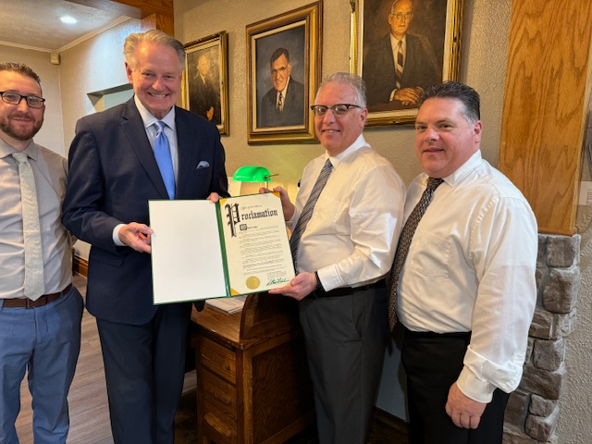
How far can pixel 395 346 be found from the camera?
1.99 metres

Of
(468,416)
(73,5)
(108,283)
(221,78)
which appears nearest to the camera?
(468,416)

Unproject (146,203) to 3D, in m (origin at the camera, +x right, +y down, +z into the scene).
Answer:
(-0.51, -0.06, 1.35)

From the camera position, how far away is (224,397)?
171 centimetres

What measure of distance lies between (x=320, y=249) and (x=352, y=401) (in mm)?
604

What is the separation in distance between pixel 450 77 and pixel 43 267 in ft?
5.81

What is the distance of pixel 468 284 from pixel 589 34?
87 centimetres

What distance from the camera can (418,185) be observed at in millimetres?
1450

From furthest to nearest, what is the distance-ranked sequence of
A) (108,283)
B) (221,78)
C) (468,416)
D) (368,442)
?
(221,78)
(368,442)
(108,283)
(468,416)

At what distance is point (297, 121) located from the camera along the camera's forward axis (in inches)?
91.0

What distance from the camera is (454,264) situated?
1.17 metres

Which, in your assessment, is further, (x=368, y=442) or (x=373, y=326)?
(x=368, y=442)

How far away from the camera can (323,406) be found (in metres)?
1.58

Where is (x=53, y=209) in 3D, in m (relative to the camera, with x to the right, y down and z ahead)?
(-0.93, -0.05, 1.50)

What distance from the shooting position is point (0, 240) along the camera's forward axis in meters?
1.41

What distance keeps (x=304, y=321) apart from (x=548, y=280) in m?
0.89

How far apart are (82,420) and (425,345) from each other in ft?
6.69

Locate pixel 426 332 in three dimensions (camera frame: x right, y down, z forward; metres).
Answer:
(0.41, 0.35, 1.25)

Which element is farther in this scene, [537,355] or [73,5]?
[73,5]

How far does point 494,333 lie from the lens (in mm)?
1048

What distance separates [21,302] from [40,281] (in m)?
0.10

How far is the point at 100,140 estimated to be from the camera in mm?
1328
